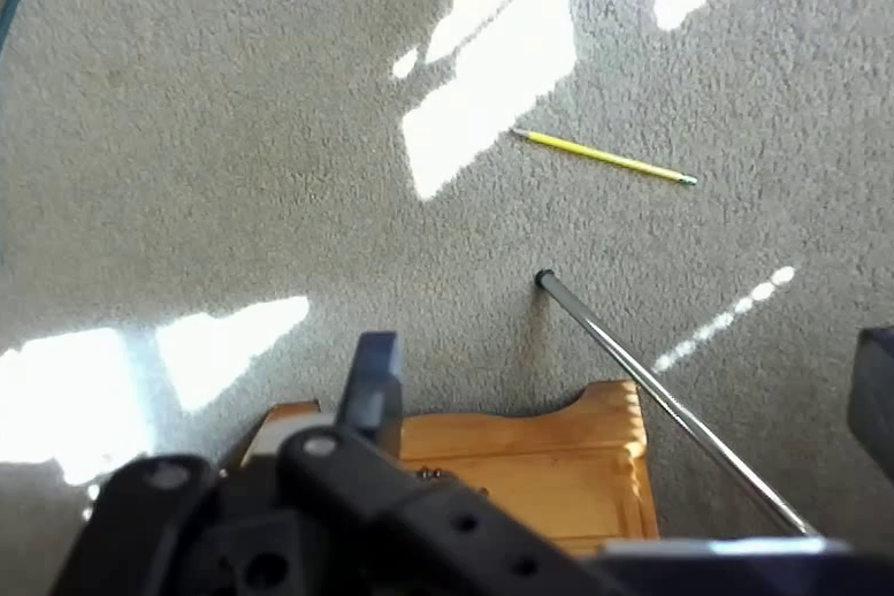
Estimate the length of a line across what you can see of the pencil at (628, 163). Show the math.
Real size ≈ 17.2 cm
Edges: (510, 130), (696, 183)
Size in the image = √((696 − 510)² + (183 − 130)²) = 193 px
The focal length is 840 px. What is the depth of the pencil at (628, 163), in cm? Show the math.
Depth = focal length × real size ÷ size in the image = 840 × 17.2 ÷ 193 = 74.9 cm
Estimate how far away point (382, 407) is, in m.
0.129
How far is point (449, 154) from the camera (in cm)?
76.7
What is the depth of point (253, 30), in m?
0.742
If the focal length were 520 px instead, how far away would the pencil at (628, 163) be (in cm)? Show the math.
Depth = focal length × real size ÷ size in the image = 520 × 17.2 ÷ 193 = 46.3 cm
